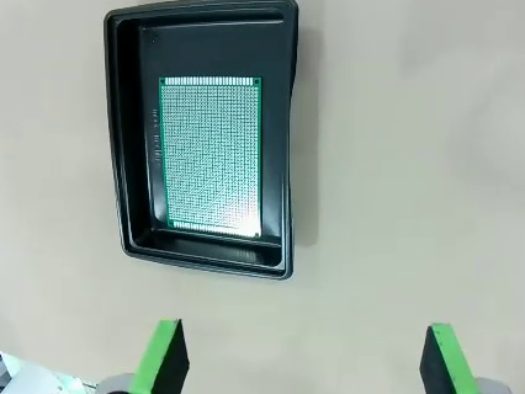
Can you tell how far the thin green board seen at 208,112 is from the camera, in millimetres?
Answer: 308 mm
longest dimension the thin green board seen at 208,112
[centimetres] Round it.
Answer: 12 cm
